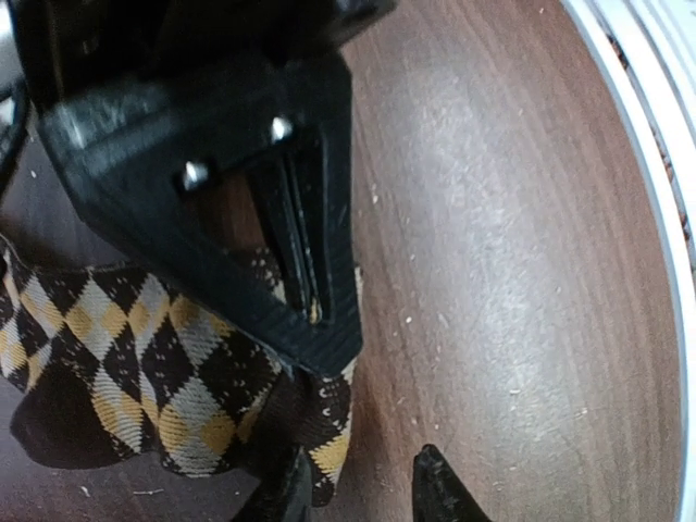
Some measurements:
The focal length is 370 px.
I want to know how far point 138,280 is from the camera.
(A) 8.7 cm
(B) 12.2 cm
(B) 12.2 cm
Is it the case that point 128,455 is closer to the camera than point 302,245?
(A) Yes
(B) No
(B) No
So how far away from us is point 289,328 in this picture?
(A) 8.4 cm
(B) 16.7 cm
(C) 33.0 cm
(A) 8.4 cm
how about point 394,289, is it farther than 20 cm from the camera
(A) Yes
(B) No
(B) No
